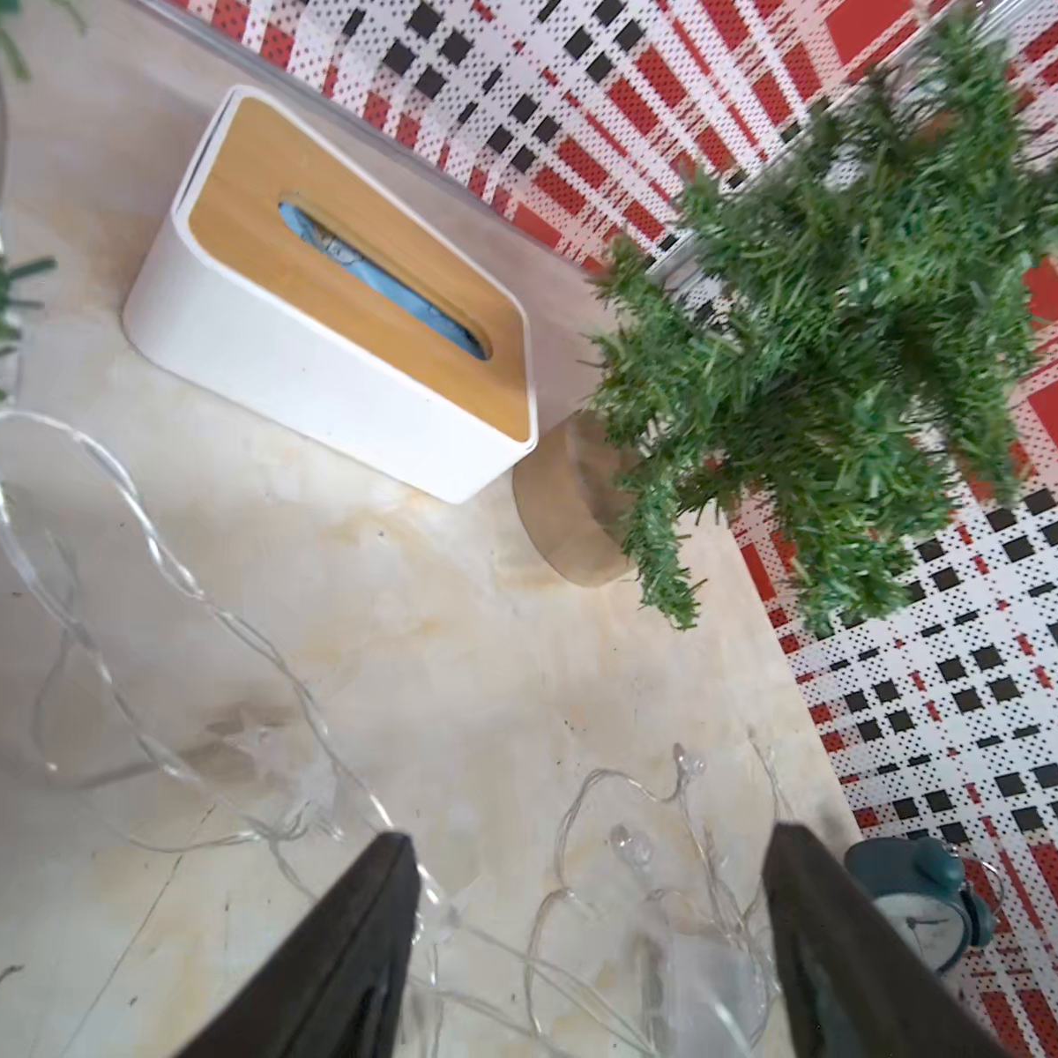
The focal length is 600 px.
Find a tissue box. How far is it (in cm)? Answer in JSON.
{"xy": [290, 306], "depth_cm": 23.5}
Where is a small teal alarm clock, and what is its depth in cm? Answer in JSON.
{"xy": [907, 872], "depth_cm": 46.5}
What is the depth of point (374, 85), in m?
0.474
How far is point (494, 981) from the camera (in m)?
0.244
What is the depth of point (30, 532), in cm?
19.2
